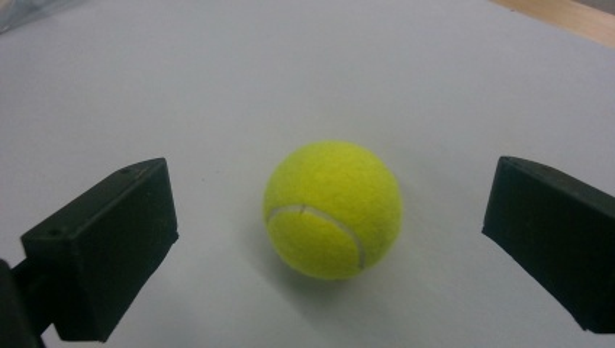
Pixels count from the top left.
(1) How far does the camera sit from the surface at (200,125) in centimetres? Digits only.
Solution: 22.5
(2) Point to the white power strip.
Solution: white power strip not found
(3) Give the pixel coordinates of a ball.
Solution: (332,210)
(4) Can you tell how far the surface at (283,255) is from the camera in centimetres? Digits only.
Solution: 14.0
